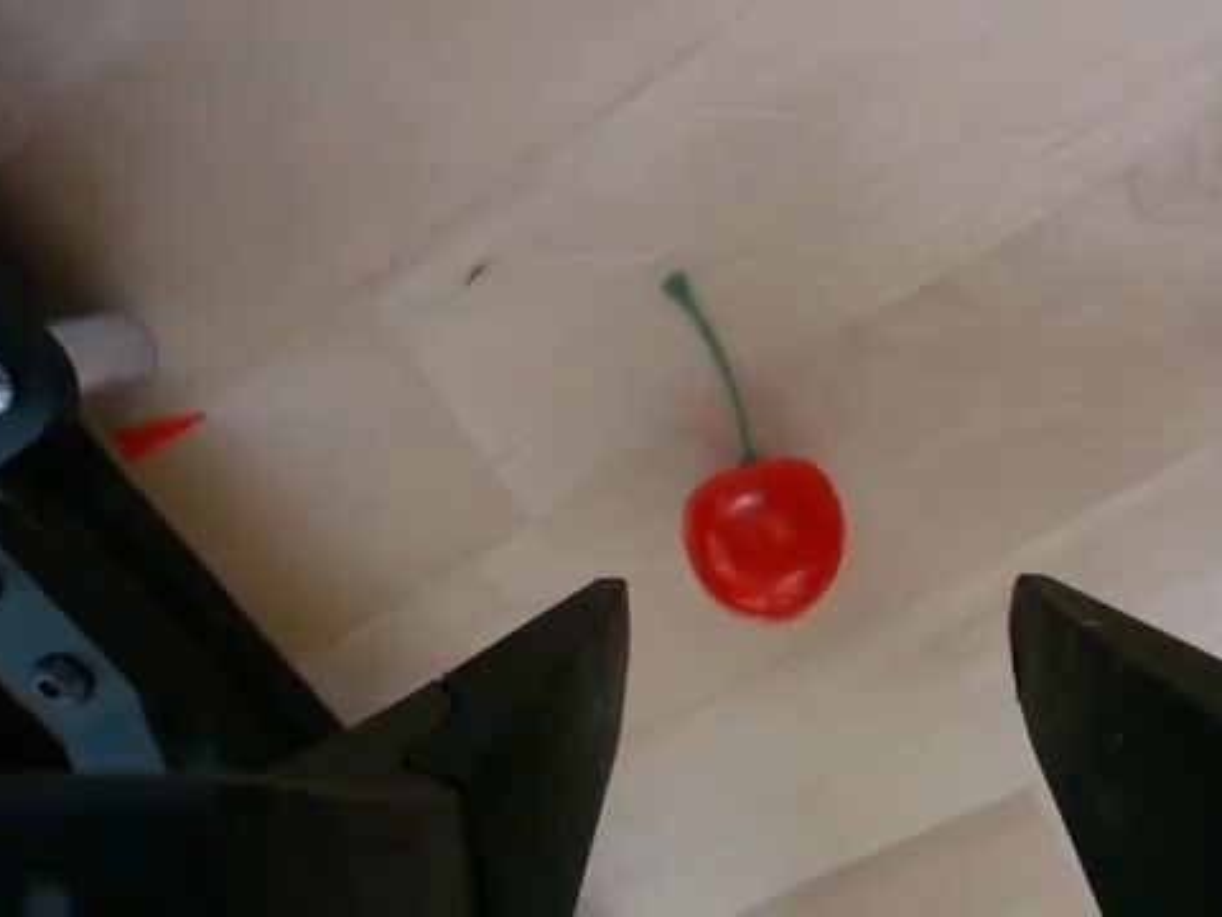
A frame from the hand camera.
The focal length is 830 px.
Check whether the width of the red cherry at (762, 520) is under 0.059 meters. Return JSON.
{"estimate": true}
Give the depth of the red cherry at (762, 520) relative to the camera. (in meters) Return JSON.
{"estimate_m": 0.127}
Judging from the image, how far is the green stem at (678, 289) from the red cherry at (762, 520)? (in meters) Return JSON.
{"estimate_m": 0.039}
